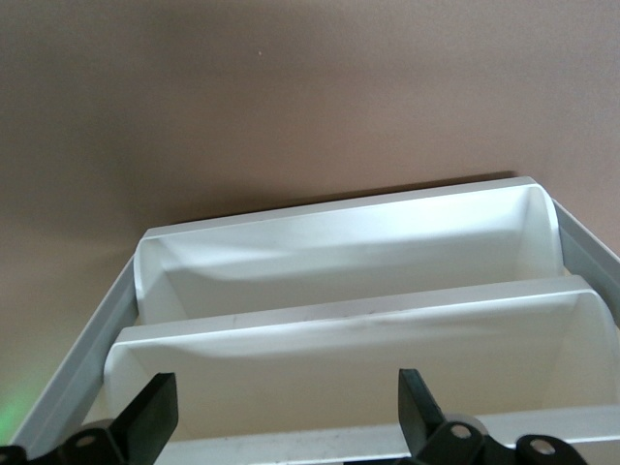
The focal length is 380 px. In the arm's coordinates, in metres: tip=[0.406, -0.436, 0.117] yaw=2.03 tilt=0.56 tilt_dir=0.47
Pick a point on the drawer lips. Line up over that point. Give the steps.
Drawer lips: at (339, 319)
Where the gripper would land: (289, 378)
Error right in the picture: about 0.024 m
Error up in the picture: about 0.001 m
Picture right, in the arm's axes = (cos(yaw), sin(yaw)) = (cos(2.03), sin(2.03)) = (-0.443, 0.896)
Picture up, in the arm's axes = (-sin(yaw), cos(yaw)) = (-0.896, -0.443)
Move = error right * picture right + error up * picture up = 0.024 * (-0.443, 0.896) + 0.001 * (-0.896, -0.443) = (-0.012, 0.021) m
Target = tip + move = (0.406, -0.436) + (-0.012, 0.021) = (0.394, -0.415) m
Length of the move = sqrt((-0.012)^2 + 0.021^2) = 0.024 m
Lined up before moving (within 0.02 m)? 0.024 >= 0.02, so no
